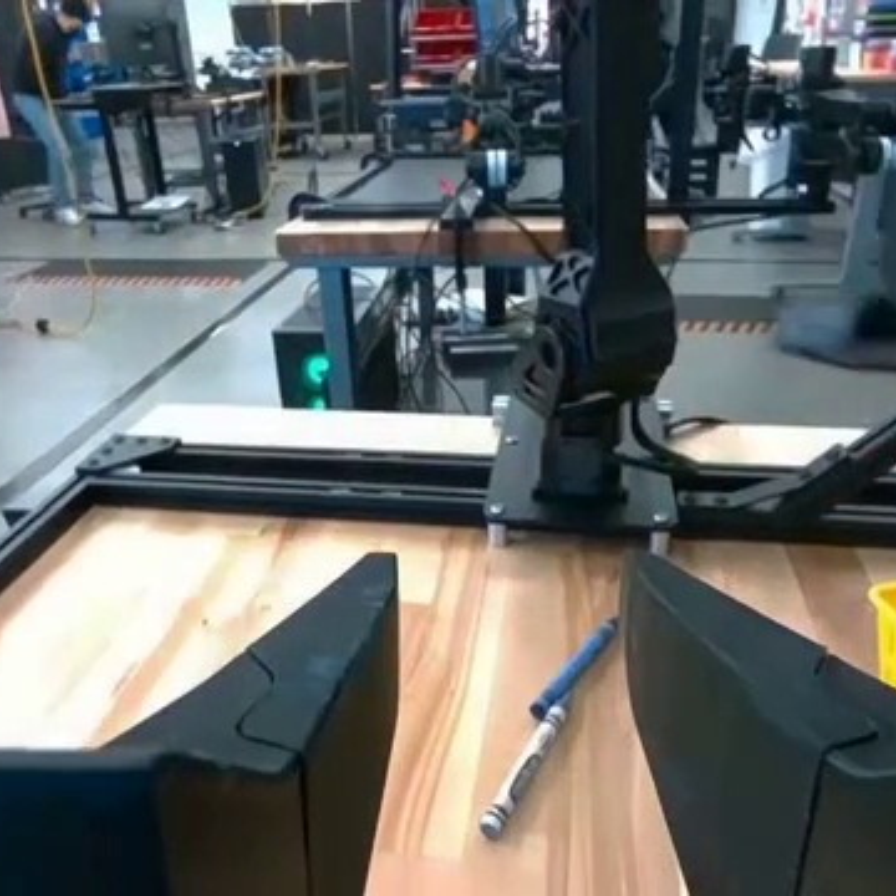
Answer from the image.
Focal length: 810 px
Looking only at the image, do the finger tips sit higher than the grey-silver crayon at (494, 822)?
Yes
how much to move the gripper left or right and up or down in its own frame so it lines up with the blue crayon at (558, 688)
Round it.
5 cm right and 20 cm down
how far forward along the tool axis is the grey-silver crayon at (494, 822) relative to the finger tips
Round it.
Approx. 17 cm
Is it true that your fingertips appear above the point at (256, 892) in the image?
Yes
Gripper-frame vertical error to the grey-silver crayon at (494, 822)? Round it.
21 cm down
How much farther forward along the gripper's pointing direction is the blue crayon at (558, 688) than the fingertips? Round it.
Approx. 25 cm
